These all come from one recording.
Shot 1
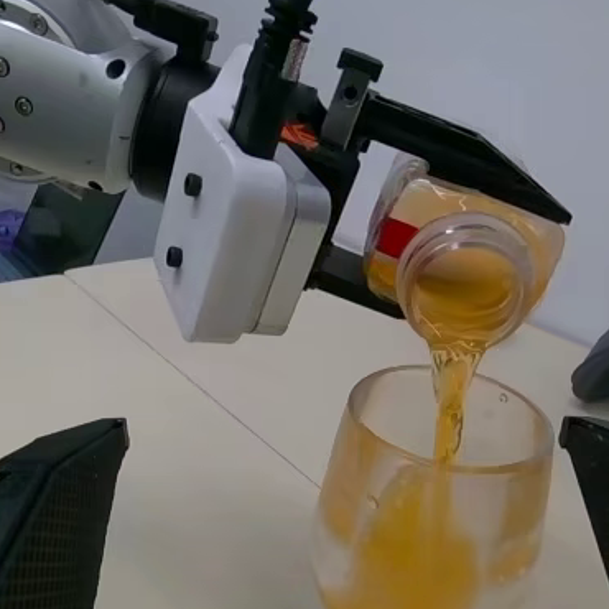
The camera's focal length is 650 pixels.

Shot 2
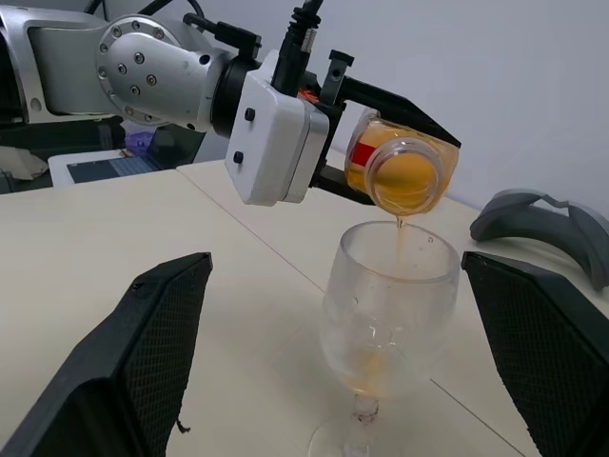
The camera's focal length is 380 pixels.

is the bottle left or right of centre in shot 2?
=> Right.
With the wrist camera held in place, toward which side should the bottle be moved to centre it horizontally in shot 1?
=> Left.
